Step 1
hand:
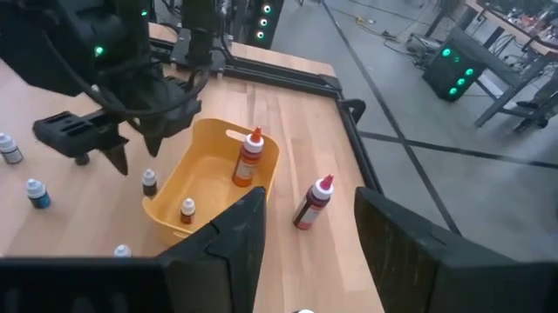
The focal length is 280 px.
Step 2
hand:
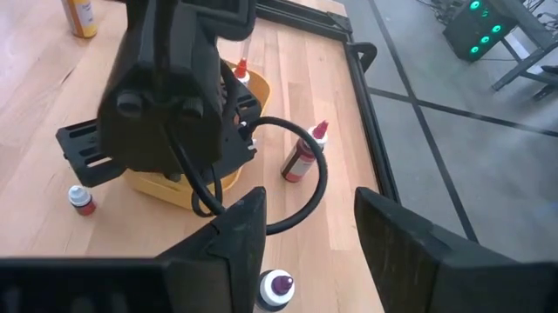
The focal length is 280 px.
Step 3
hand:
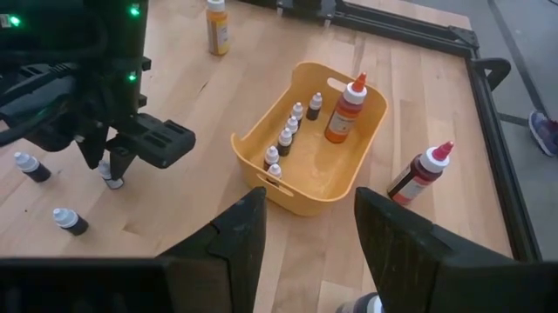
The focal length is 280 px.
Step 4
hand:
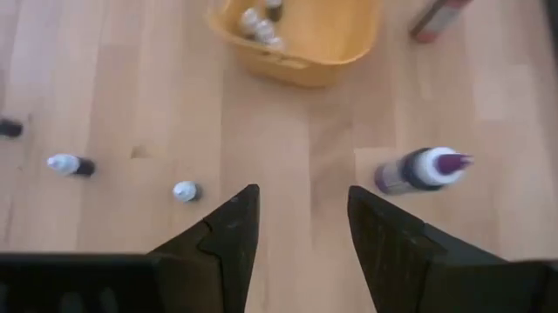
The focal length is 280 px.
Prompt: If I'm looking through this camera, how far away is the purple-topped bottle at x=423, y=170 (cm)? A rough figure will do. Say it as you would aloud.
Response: Twenty-one centimetres

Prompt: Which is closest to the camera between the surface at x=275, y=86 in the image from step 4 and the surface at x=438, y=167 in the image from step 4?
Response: The surface at x=438, y=167 in the image from step 4

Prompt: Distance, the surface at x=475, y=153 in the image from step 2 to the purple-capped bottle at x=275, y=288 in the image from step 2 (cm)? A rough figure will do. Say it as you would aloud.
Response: Two hundred thirty-one centimetres

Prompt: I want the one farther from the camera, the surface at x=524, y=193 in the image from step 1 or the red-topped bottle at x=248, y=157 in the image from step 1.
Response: The surface at x=524, y=193 in the image from step 1

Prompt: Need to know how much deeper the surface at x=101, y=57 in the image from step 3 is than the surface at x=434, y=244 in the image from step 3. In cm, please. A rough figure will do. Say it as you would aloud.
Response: Sixteen centimetres

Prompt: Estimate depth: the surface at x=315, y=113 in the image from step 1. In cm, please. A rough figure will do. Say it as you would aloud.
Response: Seventy-one centimetres

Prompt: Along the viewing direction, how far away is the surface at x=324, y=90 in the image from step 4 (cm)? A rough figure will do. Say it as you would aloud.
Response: Thirty-one centimetres

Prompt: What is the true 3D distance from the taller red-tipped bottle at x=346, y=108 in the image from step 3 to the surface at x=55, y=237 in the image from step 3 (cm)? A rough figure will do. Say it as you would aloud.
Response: Thirty-seven centimetres

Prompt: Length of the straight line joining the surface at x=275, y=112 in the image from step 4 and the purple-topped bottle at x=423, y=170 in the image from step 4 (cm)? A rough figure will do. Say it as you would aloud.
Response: Sixteen centimetres

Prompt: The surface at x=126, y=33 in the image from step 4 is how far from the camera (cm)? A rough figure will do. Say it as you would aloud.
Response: Thirty-two centimetres

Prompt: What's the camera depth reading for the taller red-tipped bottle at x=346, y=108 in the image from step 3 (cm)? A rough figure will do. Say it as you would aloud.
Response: Thirty-seven centimetres

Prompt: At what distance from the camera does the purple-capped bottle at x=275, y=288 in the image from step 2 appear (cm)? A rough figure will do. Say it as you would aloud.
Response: Twenty-three centimetres

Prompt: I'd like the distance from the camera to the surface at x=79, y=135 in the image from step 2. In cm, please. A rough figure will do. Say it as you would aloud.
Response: Twenty-two centimetres

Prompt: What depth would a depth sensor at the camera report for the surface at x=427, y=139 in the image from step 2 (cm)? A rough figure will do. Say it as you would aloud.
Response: One hundred ninety-eight centimetres

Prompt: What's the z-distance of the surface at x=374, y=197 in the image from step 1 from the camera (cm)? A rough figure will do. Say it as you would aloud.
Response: Nine centimetres

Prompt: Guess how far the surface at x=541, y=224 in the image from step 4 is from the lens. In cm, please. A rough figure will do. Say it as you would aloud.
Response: Twenty-nine centimetres

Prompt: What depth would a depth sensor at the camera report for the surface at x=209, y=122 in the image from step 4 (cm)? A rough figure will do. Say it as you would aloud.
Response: Thirty centimetres

